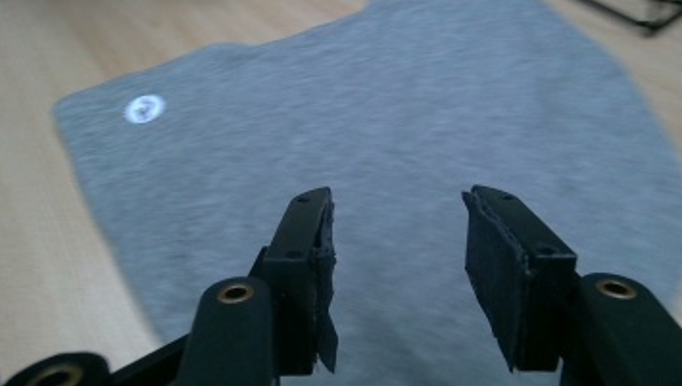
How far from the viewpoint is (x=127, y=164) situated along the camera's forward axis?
20.3cm

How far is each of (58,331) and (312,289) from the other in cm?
13.7

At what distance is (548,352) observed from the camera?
0.071m

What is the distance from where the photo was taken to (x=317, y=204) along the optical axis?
0.313 ft

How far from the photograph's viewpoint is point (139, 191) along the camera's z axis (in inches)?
7.60

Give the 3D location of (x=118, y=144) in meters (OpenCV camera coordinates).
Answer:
(-0.109, -0.024, 0.211)

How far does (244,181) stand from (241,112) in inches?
1.77

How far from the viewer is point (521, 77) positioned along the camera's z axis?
20.7 cm

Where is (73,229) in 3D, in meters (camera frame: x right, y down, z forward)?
(-0.114, 0.016, 0.186)

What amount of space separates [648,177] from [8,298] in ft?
0.857

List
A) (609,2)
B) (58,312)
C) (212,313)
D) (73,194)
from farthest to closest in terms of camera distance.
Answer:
(609,2)
(73,194)
(58,312)
(212,313)

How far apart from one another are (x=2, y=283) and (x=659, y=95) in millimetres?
300

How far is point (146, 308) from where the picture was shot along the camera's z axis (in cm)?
16.2

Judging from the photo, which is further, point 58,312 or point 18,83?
point 18,83

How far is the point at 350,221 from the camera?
0.172m

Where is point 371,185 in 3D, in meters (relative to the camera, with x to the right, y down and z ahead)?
(0.014, -0.003, 0.181)

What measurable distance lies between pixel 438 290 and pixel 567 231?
0.186ft

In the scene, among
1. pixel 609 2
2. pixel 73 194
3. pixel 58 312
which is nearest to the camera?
pixel 58 312

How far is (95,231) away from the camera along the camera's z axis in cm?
18.4

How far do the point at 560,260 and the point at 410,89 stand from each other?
159mm

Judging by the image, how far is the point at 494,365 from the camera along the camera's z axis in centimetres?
13.6

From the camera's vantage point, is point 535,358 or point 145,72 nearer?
point 535,358
